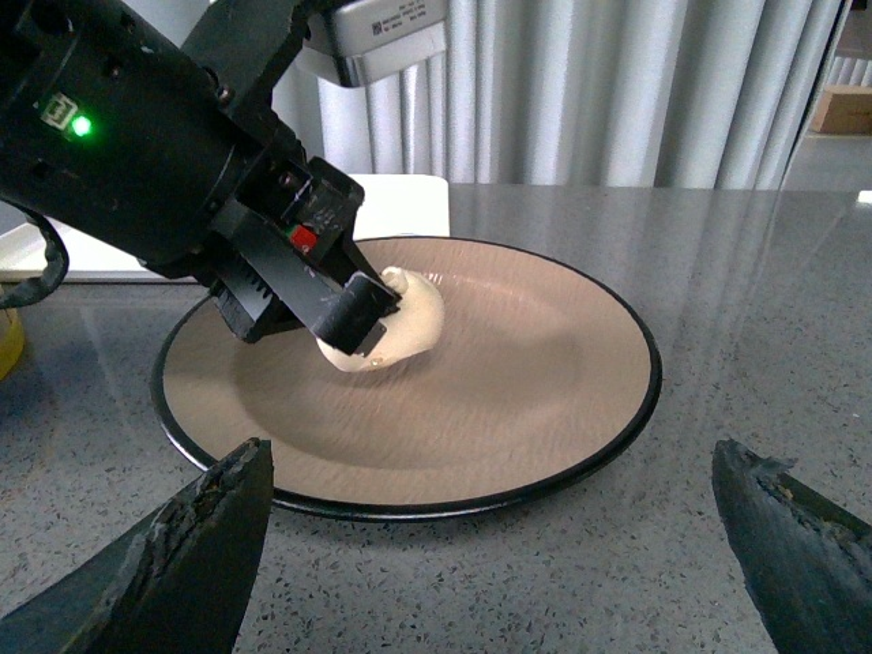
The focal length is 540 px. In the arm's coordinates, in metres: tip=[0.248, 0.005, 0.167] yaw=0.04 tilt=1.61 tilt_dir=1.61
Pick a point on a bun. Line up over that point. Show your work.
Bun: pixel (405, 320)
Going straight down, the gripper lands: below the image
Gap right in the image: about -0.022 m
Gap up in the image: about 0.128 m
Image right, in the arm's axes = (cos(yaw), sin(yaw)) = (cos(0.04), sin(0.04)) = (0.999, 0.040)
Image up, in the arm's axes = (-sin(yaw), cos(yaw)) = (-0.040, 0.999)
Move = gap right * image right + gap up * image up = -0.022 * (0.999, 0.040) + 0.128 * (-0.040, 0.999) = (-0.027, 0.127) m
Target = tip + move = (0.248, 0.005) + (-0.027, 0.127) = (0.221, 0.132) m
Length of the move = sqrt((-0.027)^2 + 0.127^2) = 0.130 m
Lined up to begin with (within 0.02 m)? 0.130 >= 0.02, so no
